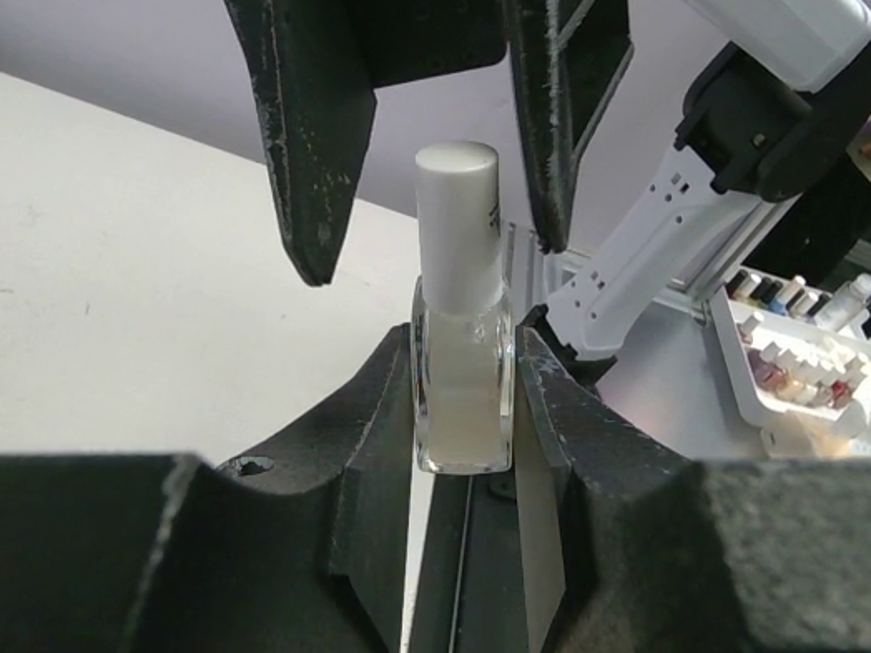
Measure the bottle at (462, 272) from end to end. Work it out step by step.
Physical span ≈ 7.0 cm
Edge pixels: (462, 143), (462, 474)
Span in the image = 474 - 143 = 331 px
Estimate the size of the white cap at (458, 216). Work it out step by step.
Physical span ≈ 3.3 cm
Edge pixels: (455, 142), (462, 313)
Span in the image = √((462 - 455)² + (313 - 142)²) = 171 px
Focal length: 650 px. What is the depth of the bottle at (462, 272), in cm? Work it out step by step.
Depth = focal length × physical span / span in the image = 650 × 7.0 / 331 = 13.7 cm
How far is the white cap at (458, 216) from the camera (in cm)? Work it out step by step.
Depth = focal length × physical span / span in the image = 650 × 3.3 / 171 = 12.5 cm
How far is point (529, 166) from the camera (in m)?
0.12
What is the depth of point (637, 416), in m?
0.74
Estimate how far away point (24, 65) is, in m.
0.82
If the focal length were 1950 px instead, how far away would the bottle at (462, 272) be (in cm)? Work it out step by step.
Depth = focal length × physical span / span in the image = 1950 × 7.0 / 331 = 41.2 cm
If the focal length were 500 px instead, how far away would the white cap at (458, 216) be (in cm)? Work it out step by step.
Depth = focal length × physical span / span in the image = 500 × 3.3 / 171 = 9.6 cm
